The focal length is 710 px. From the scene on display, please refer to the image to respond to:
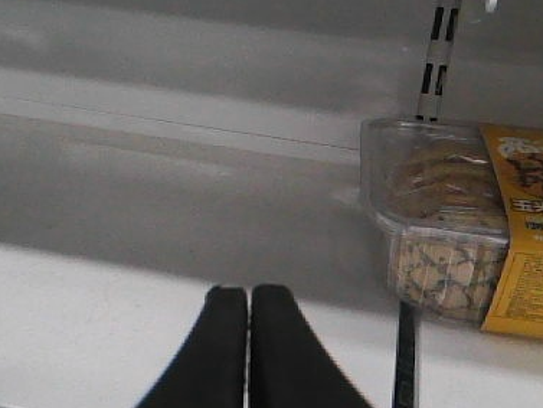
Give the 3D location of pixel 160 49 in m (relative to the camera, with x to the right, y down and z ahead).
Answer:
(-0.102, -0.142, 0.646)

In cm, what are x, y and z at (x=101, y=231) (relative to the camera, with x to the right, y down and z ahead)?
(-13.3, 2.1, 55.6)

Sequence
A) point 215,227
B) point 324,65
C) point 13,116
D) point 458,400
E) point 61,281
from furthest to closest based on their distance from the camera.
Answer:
point 13,116
point 324,65
point 215,227
point 61,281
point 458,400

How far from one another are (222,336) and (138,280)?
1.373 feet

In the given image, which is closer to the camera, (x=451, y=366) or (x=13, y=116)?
(x=451, y=366)

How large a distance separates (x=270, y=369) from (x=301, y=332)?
0.035 feet

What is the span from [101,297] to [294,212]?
0.574 ft

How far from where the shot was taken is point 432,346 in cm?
45.8

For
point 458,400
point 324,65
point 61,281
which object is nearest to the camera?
point 458,400

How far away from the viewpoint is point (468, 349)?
0.459 meters

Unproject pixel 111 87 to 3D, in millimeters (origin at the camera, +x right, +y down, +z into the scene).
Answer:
(-154, -113, 678)

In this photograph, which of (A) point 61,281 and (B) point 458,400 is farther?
(A) point 61,281

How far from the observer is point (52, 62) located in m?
0.679

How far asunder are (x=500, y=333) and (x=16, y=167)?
424 millimetres

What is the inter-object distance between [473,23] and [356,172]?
161 millimetres

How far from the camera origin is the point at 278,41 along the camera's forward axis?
61.6 cm

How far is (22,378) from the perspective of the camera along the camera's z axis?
1.398ft

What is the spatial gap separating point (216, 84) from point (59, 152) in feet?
0.526

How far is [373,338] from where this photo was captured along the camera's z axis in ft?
1.507

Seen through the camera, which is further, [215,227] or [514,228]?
[215,227]

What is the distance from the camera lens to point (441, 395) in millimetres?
423

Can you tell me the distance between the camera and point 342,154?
2.154ft

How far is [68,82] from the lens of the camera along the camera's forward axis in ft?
2.251
